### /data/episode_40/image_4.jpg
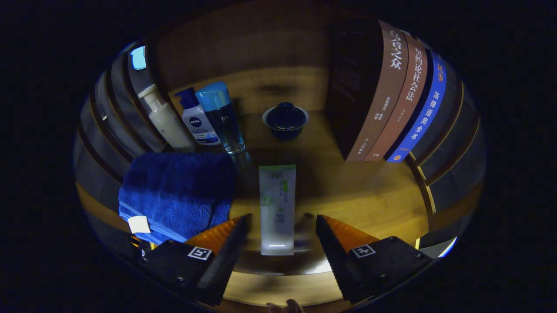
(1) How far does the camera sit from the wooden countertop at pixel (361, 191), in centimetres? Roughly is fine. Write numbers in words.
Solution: seventeen centimetres
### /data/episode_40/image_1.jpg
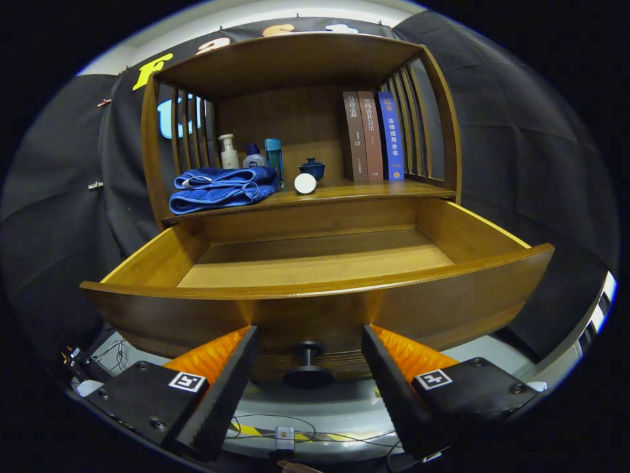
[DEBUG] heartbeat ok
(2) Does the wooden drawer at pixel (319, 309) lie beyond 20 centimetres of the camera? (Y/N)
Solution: N
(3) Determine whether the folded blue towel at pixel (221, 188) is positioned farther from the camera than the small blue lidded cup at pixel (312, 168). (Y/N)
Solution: N
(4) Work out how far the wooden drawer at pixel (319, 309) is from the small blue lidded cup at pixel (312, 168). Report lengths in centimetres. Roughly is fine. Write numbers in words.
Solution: forty-five centimetres
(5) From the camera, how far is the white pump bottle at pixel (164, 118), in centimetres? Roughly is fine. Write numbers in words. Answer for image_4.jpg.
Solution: seventeen centimetres
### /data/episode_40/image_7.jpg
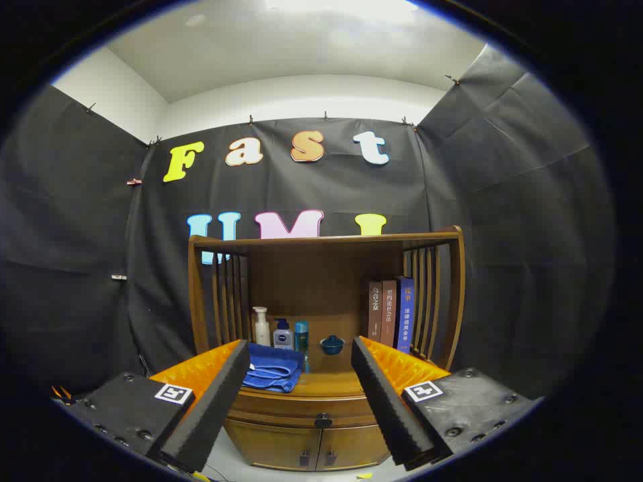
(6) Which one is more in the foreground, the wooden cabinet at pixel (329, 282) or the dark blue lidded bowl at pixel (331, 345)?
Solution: the dark blue lidded bowl
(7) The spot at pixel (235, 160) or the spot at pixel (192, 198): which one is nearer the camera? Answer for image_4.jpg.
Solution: the spot at pixel (192, 198)
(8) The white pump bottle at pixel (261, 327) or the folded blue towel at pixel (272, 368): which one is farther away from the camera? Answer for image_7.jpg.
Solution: the white pump bottle
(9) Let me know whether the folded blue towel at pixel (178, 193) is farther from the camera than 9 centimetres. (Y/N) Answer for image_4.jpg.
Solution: Y
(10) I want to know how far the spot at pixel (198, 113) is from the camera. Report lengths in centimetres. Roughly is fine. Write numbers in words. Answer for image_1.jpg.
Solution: forty-five centimetres
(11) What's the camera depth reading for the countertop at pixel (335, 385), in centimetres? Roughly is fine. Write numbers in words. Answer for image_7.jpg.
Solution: thirty-nine centimetres
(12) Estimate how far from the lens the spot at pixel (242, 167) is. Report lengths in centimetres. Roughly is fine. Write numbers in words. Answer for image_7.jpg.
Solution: one hundred eleven centimetres
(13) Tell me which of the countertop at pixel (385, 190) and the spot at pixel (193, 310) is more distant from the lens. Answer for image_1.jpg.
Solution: the countertop at pixel (385, 190)
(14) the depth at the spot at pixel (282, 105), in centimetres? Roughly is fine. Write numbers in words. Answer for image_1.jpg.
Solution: fifty-three centimetres
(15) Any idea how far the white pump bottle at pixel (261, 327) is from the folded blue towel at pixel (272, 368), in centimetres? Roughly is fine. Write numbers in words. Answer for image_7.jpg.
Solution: twenty centimetres
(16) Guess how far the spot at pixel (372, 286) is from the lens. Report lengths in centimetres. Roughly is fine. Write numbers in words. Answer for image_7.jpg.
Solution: fifty-seven centimetres
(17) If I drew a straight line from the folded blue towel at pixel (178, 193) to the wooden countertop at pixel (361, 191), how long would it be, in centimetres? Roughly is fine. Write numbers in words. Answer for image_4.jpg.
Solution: twenty-three centimetres
